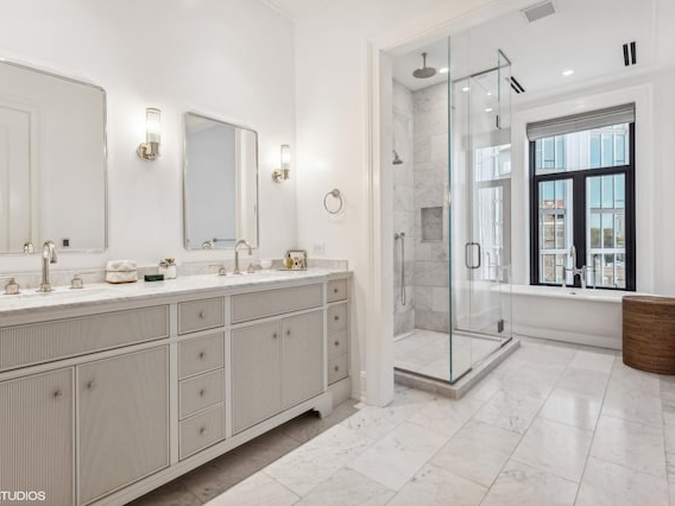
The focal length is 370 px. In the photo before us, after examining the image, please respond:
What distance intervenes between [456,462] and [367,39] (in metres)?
2.65

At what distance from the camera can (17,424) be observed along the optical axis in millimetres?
1235

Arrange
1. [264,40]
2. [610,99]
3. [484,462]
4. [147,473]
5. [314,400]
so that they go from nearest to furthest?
[147,473]
[484,462]
[314,400]
[264,40]
[610,99]

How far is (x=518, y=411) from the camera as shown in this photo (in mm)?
2484

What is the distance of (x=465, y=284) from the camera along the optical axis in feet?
11.1

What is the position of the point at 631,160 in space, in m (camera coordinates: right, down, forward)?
(3.34, -1.05, 4.27)

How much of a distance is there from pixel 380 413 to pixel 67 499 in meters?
1.71

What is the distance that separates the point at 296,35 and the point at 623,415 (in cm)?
363

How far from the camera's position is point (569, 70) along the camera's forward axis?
4.04 metres

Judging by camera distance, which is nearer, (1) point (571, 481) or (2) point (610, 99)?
(1) point (571, 481)

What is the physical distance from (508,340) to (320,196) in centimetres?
255

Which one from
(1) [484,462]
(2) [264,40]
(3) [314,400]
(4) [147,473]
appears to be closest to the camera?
(4) [147,473]

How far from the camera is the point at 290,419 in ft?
7.54

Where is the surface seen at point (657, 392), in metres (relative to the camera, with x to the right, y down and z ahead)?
(2.35, 1.03, 2.77)

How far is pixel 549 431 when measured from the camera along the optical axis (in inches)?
87.6

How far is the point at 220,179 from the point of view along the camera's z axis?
2.56 m

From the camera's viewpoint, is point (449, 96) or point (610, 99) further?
point (610, 99)

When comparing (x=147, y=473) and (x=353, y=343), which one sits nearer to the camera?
(x=147, y=473)

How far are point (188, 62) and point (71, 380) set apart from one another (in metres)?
2.00

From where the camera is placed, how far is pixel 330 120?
2.78 meters

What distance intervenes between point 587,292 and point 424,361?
2475 millimetres

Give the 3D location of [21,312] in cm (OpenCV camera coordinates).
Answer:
(-107, 20, 122)

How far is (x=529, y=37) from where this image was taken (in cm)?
334
